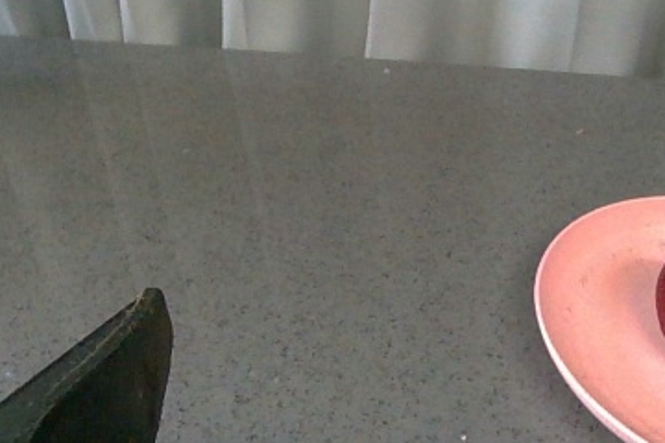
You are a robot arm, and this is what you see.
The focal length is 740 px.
> TCP to the plate near <601, 359>, side/vertical/depth components? Measure in inches.
Move the gripper 4.2 inches right, 8.9 inches down and 8.7 inches forward.
